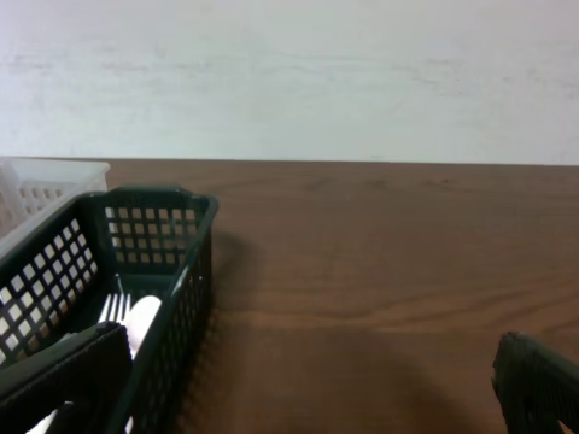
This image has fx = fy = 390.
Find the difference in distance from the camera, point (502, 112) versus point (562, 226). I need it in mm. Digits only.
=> 112
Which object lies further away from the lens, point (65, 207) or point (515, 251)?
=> point (515, 251)
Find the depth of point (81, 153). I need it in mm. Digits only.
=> 641
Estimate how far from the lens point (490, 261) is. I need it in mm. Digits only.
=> 389
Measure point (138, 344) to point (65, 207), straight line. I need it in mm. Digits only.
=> 122
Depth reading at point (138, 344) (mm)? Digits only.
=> 294
